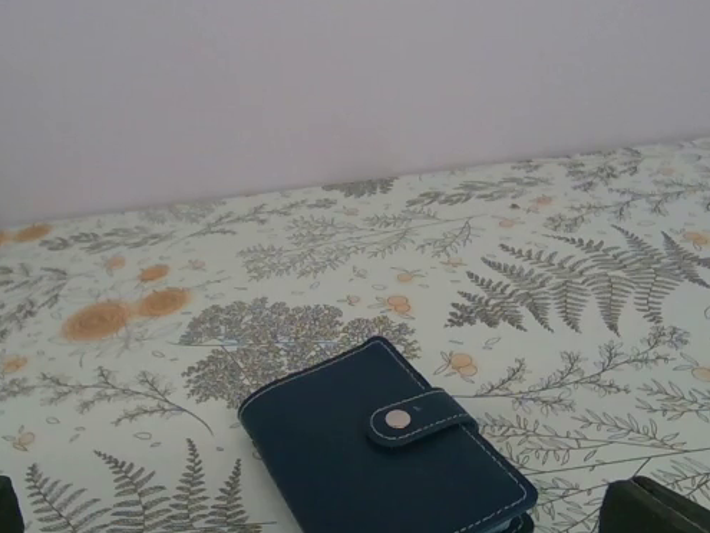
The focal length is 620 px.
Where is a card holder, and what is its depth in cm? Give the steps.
Location: (409, 499)
Endpoints: (294, 518), (472, 418)
Size in pixels = sqrt((472 - 294)^2 + (518 - 418)^2) = 204 px
Actual size ≈ 7.8 cm
Distance = focal length * actual size / size in pixels = 620 * 7.8 / 204 = 23.7 cm
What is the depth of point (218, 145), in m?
0.48
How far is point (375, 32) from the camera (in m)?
0.43
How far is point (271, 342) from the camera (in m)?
0.33
